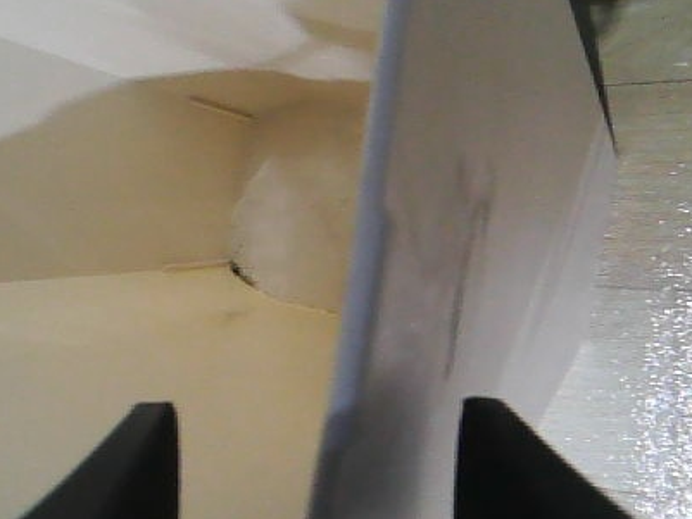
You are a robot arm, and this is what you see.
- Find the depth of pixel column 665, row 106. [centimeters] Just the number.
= 53.9
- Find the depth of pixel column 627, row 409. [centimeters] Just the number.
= 54.7
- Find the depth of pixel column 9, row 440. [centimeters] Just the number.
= 29.7
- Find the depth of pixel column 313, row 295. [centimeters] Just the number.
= 53.5
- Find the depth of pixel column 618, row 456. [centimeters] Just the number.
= 55.0
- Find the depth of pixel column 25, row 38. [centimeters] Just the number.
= 38.3
